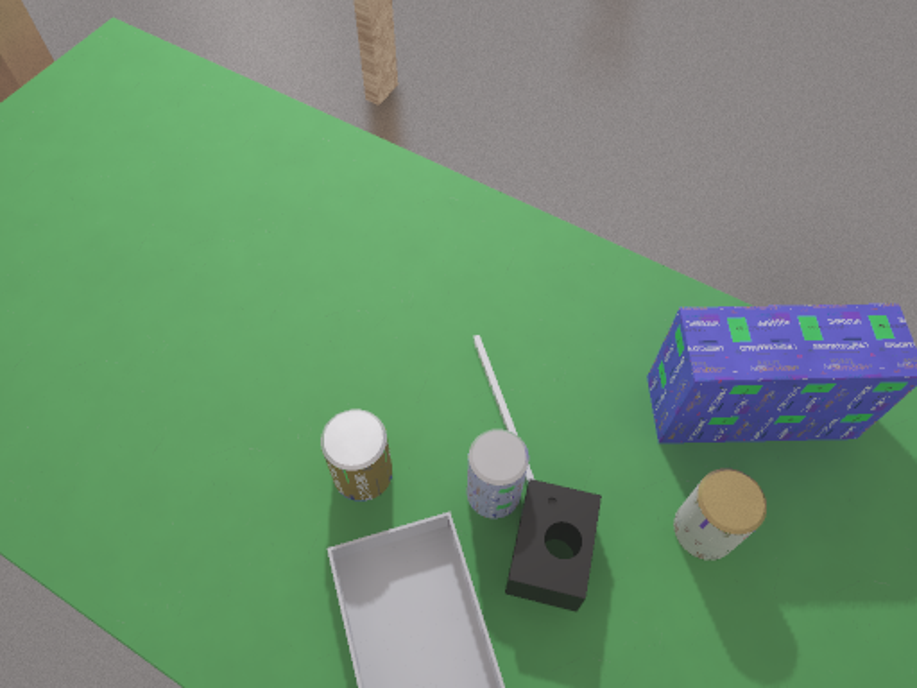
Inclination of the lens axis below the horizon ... 59 deg
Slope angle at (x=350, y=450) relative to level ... 0 deg
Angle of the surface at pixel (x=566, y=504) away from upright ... 90 deg
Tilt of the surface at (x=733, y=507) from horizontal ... 0 deg
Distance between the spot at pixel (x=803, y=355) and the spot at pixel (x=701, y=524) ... 22 centimeters
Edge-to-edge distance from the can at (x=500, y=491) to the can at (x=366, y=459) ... 9 centimeters
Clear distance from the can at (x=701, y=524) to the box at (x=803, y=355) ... 8 centimeters
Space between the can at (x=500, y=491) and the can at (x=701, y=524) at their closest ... 19 centimeters
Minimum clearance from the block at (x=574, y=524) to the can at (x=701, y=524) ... 10 centimeters
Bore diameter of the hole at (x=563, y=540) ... 4 centimeters
